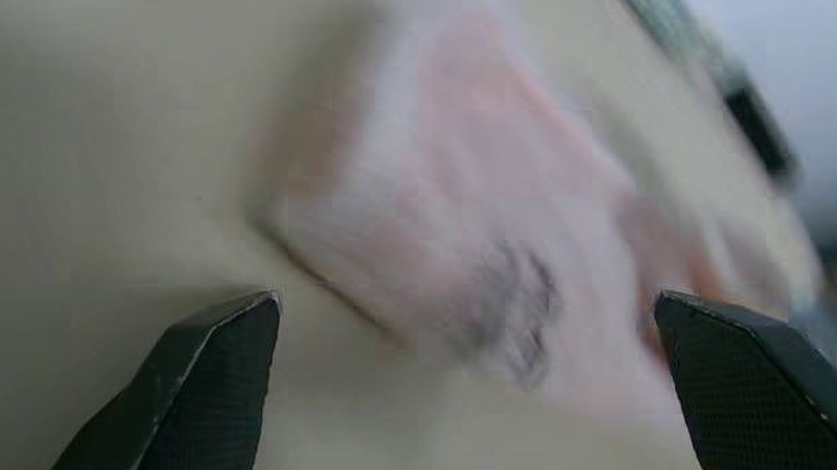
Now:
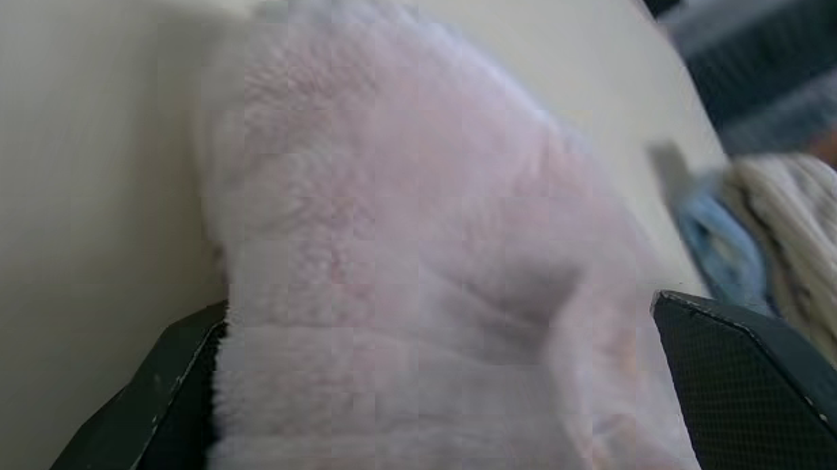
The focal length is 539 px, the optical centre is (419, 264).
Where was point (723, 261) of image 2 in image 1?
hidden
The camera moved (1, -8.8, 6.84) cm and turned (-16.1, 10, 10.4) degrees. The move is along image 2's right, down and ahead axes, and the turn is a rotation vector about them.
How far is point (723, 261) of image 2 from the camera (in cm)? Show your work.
Same point in image 1: hidden, so can't triangulate
Depth by eye: about 34.8 cm
